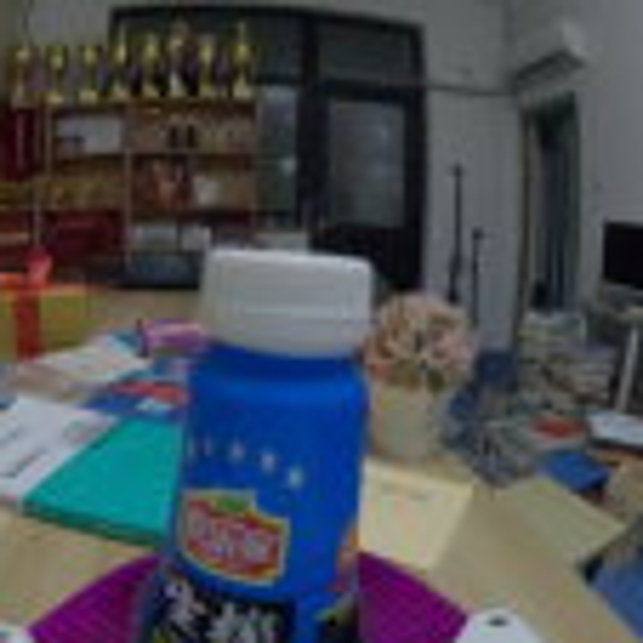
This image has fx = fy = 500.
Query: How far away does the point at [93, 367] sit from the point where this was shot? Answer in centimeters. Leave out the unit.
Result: 72.0
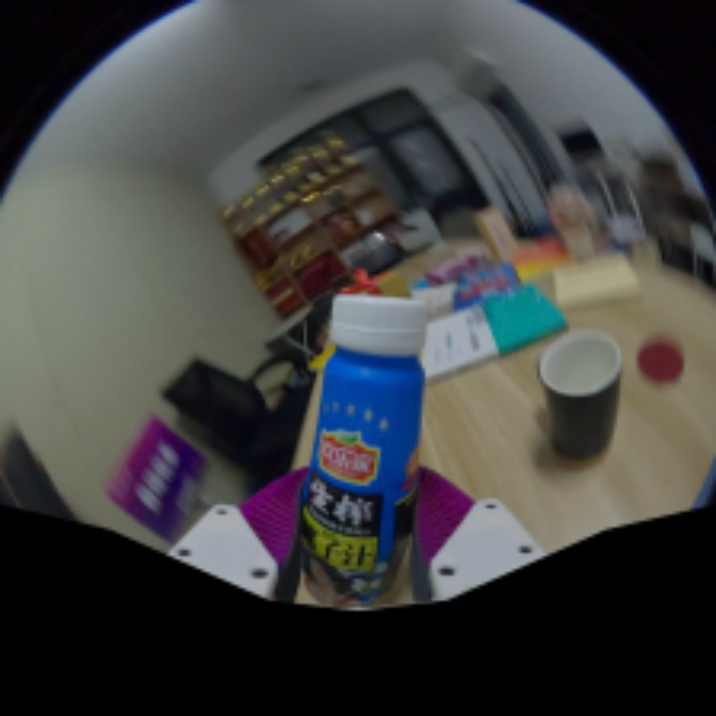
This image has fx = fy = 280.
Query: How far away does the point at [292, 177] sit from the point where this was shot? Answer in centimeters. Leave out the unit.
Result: 281.5
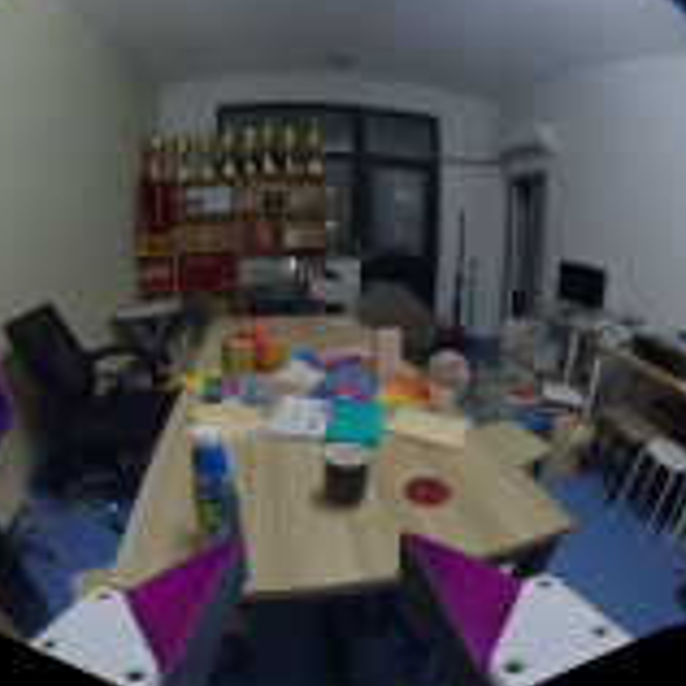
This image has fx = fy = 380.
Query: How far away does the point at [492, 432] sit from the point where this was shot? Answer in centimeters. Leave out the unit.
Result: 158.1
